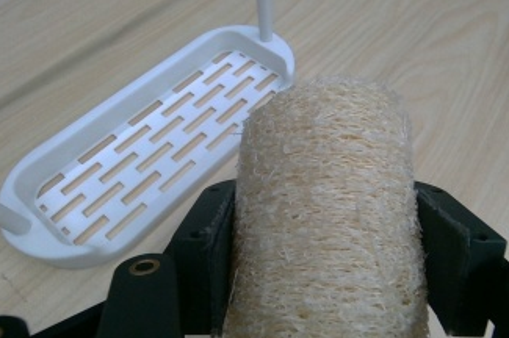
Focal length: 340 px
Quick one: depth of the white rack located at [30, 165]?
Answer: approximately 15.8 centimeters
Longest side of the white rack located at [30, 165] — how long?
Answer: approximately 16.2 centimeters
